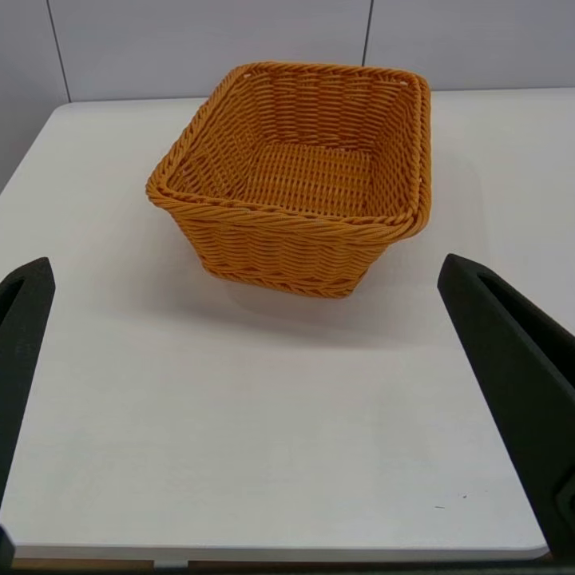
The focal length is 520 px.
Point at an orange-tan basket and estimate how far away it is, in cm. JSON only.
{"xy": [297, 179], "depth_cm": 52.0}
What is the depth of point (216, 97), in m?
0.460
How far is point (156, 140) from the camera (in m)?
0.605
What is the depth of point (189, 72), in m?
0.675
